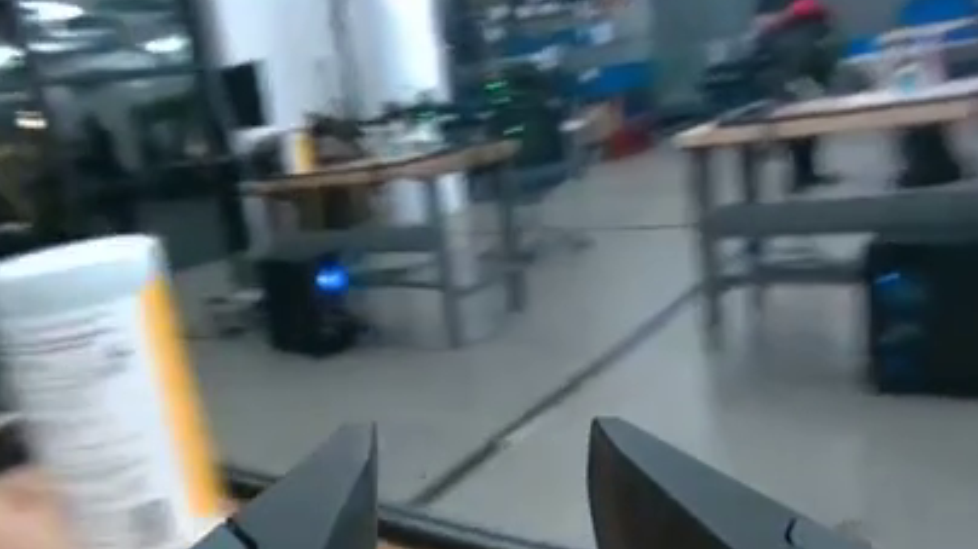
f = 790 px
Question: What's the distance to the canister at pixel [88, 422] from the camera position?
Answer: About 47.1 cm

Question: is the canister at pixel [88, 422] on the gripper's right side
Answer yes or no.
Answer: No

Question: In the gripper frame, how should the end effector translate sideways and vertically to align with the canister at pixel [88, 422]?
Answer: Left 21.2 cm, down 16.5 cm

